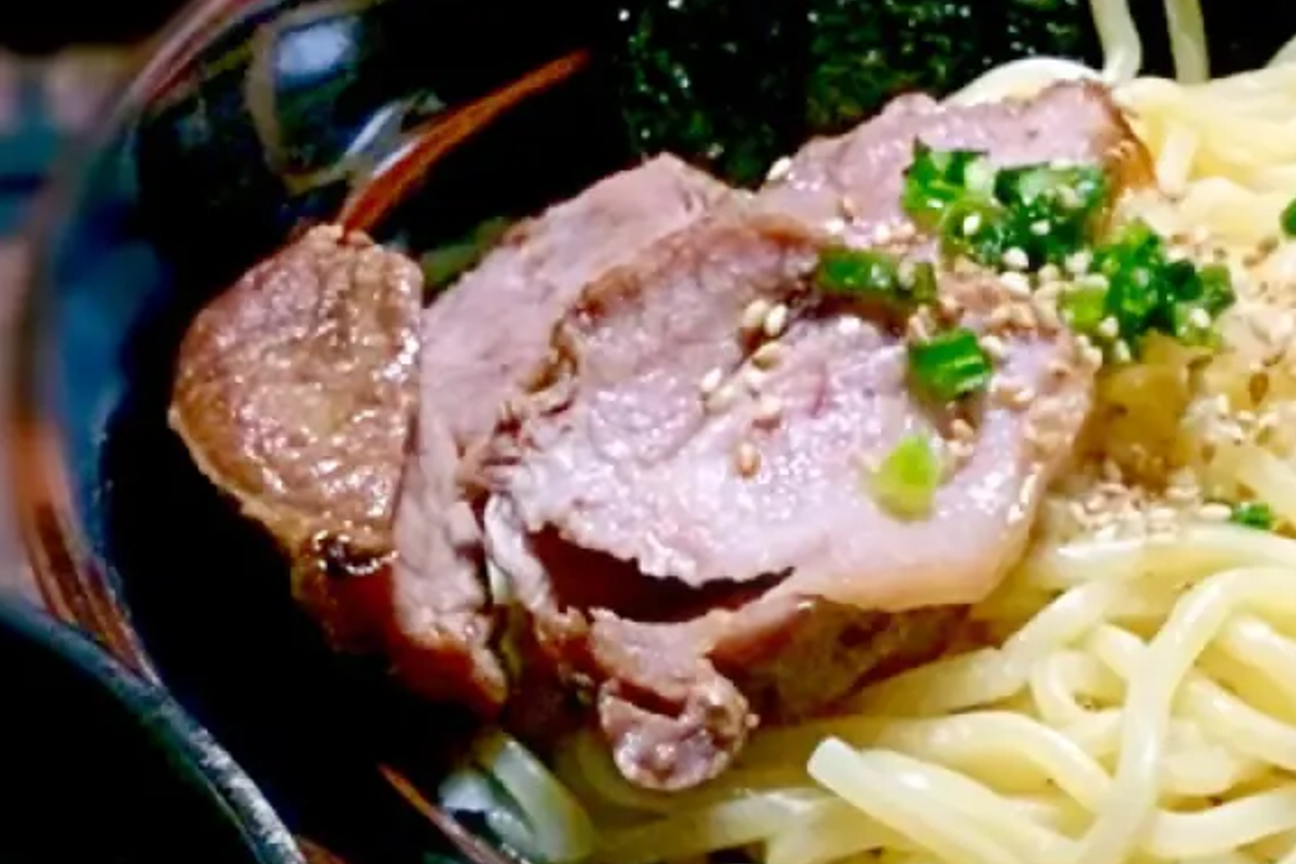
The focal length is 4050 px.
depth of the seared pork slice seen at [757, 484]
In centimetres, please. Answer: Close to 46.5 centimetres.
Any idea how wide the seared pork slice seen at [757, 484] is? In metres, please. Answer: About 0.054 metres.
